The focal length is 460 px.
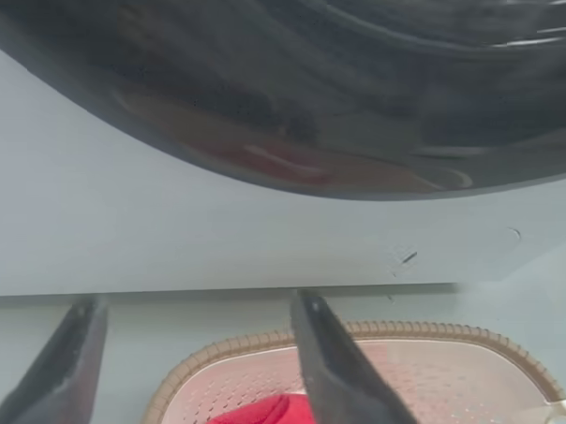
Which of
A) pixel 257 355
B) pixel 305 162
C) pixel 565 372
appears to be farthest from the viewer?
pixel 565 372

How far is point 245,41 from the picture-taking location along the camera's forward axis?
16.2 centimetres

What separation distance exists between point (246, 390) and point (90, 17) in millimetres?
274

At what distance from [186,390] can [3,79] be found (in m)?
0.198

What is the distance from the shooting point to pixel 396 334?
1.111ft

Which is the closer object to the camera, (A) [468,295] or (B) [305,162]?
(B) [305,162]

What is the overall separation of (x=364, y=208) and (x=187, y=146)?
0.583 ft

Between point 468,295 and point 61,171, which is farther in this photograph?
point 468,295

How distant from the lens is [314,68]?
177mm

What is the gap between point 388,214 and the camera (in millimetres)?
353

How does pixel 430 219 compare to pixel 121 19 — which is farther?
pixel 430 219

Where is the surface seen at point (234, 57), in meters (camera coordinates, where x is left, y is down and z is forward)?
(0.017, -0.053, 0.164)

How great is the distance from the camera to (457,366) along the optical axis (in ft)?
1.172

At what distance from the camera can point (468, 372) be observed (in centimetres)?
36.1

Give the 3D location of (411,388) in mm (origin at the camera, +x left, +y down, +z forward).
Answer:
(-104, 145, 379)

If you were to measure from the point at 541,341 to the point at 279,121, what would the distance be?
0.543 metres

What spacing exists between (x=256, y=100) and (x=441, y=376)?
0.289 m

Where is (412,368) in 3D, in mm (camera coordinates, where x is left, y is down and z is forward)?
(-99, 121, 360)

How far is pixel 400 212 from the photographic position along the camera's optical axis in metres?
0.353

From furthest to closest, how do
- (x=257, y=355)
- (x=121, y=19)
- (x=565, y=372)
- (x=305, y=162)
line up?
(x=565, y=372)
(x=257, y=355)
(x=305, y=162)
(x=121, y=19)

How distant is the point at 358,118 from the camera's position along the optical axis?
197mm

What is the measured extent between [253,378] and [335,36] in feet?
0.772

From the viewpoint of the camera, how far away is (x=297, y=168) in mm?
212
